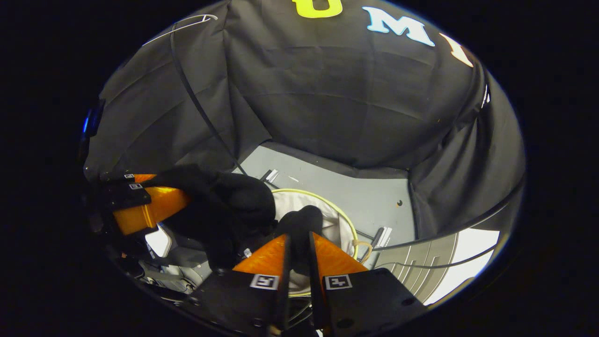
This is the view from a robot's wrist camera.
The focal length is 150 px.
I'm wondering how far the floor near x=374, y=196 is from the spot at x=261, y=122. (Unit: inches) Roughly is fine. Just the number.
36
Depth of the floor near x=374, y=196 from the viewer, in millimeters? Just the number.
842
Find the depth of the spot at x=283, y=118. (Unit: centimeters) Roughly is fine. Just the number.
82
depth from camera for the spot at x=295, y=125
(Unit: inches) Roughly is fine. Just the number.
33
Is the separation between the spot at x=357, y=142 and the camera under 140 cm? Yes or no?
yes
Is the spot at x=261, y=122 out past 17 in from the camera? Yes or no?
yes
